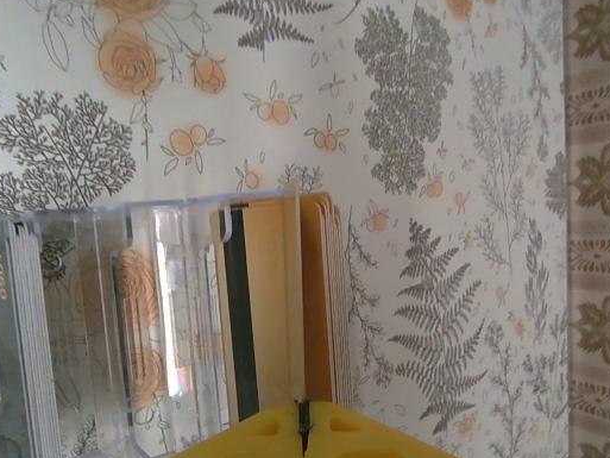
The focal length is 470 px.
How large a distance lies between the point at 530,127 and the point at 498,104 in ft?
0.151

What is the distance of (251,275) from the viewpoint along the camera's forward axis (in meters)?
0.151

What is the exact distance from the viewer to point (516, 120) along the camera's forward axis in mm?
386

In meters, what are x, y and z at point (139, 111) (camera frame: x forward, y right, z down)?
(0.221, -0.078, -0.056)

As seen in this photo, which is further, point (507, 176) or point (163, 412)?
point (507, 176)

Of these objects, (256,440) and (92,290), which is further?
(92,290)

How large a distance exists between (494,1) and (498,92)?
69mm

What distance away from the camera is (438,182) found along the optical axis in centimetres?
33.3

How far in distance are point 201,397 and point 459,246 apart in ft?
0.704

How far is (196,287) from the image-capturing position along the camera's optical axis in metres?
0.234

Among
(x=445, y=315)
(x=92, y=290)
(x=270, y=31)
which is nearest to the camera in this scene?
(x=92, y=290)

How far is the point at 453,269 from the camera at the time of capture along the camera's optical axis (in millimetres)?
341

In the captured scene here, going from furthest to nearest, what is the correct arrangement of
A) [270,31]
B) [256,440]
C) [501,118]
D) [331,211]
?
[501,118] → [270,31] → [331,211] → [256,440]

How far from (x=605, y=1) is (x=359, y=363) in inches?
15.69

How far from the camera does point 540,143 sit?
40.4cm

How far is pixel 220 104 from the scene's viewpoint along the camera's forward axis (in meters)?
0.243

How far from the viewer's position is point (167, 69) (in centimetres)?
22.8

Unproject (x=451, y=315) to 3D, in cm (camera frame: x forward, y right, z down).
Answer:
(34.0, 10.8, 6.4)

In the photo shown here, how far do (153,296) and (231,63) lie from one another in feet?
0.416

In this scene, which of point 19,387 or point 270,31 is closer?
point 19,387

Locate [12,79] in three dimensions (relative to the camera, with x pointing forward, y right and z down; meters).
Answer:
(0.193, -0.122, -0.062)

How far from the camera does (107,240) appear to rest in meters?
0.211

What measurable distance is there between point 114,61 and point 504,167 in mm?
297
